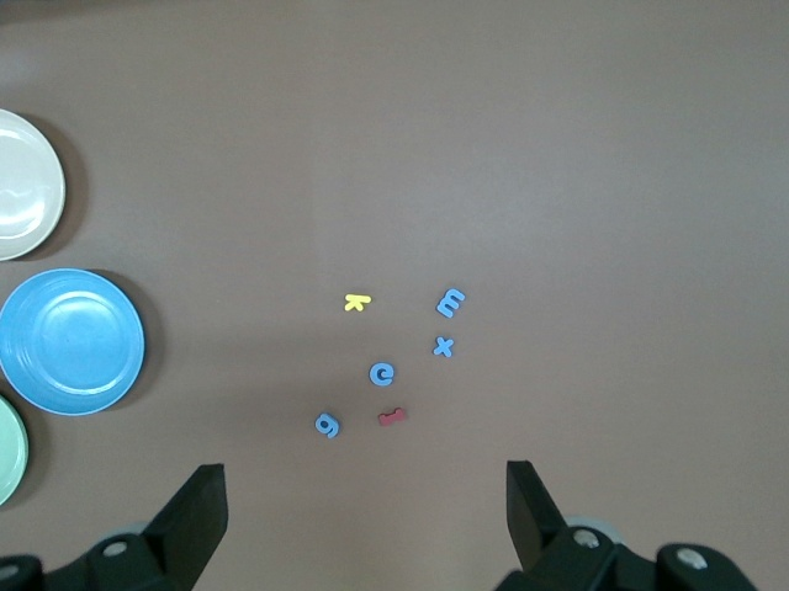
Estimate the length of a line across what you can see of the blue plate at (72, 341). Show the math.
Physical span ≈ 19.7 cm
Edge pixels: (72, 270), (72, 415)
Apparent span = 415 - 270 = 145 px
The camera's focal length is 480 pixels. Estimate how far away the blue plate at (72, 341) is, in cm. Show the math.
Depth = focal length * physical span / apparent span = 480 * 19.7 / 145 = 65.2 cm
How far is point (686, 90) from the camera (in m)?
0.617
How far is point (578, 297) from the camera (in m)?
0.641
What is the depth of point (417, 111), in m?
0.625
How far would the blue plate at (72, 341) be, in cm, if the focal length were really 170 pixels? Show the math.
Depth = focal length * physical span / apparent span = 170 * 19.7 / 145 = 23.1 cm
